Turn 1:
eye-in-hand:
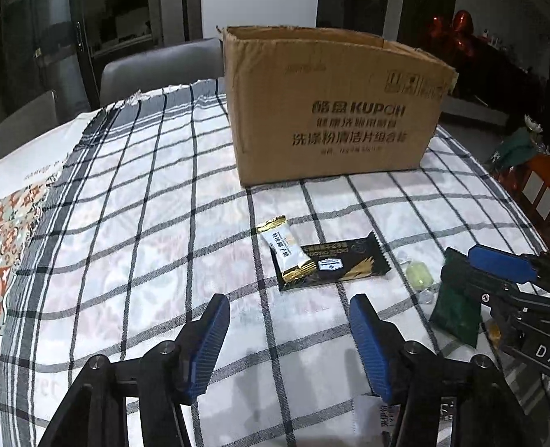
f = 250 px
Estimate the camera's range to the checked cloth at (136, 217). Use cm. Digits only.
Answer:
23.7
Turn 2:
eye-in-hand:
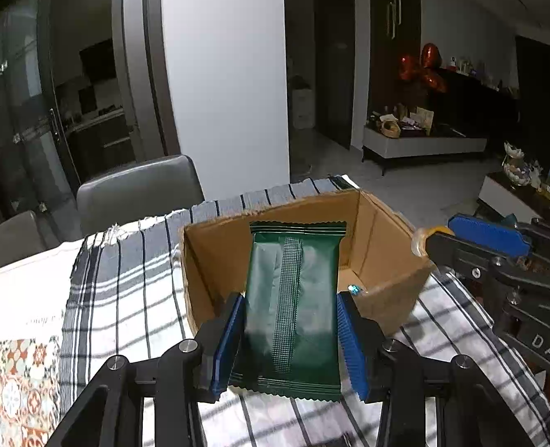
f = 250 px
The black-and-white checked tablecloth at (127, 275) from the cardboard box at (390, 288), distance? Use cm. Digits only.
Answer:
44.5
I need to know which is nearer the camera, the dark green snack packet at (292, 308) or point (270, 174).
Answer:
dark green snack packet at (292, 308)
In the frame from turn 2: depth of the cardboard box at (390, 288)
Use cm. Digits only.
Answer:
19.2
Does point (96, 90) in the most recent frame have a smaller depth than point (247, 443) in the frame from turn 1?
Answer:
no
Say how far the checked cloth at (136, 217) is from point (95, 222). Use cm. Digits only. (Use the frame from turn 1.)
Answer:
5.8
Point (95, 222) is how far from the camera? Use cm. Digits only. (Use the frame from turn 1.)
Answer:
23.4
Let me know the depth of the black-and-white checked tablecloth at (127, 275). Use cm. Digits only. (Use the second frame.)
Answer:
41.8
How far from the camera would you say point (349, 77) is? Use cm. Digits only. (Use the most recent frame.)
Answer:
231.2
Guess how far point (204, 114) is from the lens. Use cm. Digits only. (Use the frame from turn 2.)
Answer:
114.6
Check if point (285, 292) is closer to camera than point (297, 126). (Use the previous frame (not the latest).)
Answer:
yes
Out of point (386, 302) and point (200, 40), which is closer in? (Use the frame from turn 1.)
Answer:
point (386, 302)
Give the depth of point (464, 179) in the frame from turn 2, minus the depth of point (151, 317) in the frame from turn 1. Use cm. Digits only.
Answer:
198.1
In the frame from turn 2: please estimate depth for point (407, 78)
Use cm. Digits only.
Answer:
191.9
